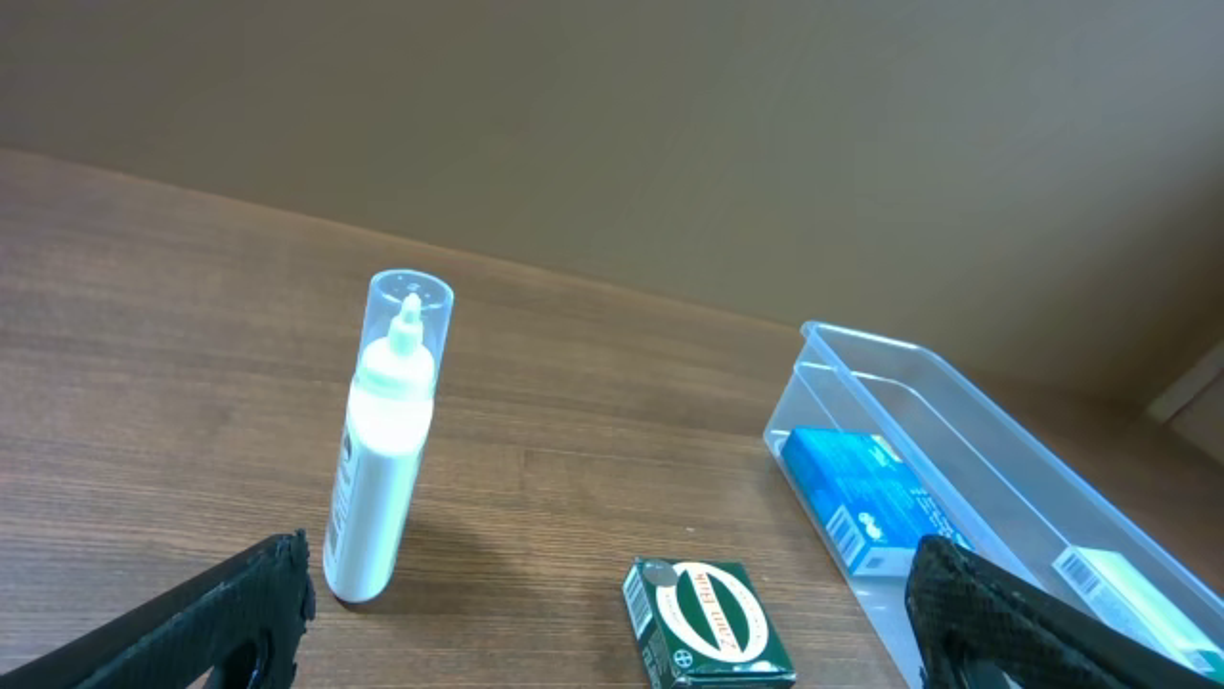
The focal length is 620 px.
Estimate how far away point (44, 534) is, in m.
0.245
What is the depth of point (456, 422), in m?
0.385
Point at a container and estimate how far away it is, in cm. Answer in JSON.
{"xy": [844, 379], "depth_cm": 40.5}
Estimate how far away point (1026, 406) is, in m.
0.741
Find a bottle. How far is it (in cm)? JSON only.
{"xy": [389, 418], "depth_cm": 21.9}
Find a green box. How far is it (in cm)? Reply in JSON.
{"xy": [699, 621], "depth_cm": 28.1}
